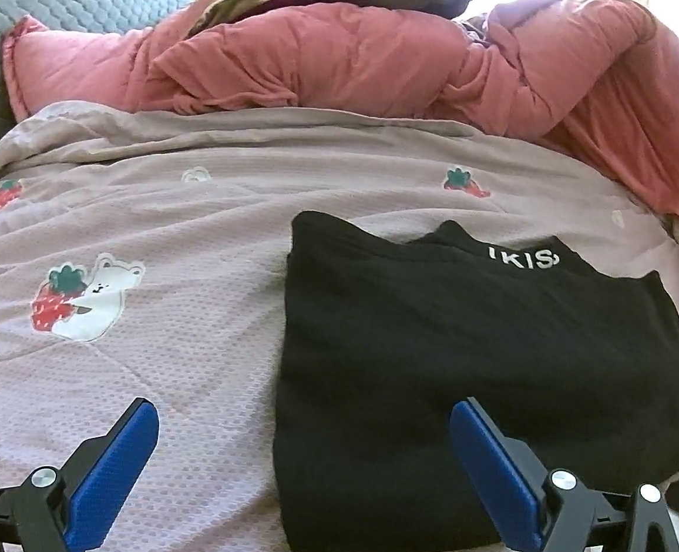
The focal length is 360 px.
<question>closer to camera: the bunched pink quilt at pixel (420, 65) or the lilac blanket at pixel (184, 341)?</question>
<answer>lilac blanket</answer>
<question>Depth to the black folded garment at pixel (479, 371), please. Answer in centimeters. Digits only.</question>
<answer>18.9</answer>
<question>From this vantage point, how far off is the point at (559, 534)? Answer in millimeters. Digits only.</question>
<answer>47</answer>
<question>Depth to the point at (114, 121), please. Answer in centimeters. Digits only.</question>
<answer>40.5</answer>
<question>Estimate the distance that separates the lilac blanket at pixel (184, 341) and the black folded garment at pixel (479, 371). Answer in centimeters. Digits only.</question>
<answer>17.9</answer>
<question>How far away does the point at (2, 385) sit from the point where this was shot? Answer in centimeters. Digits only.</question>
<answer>15.3</answer>
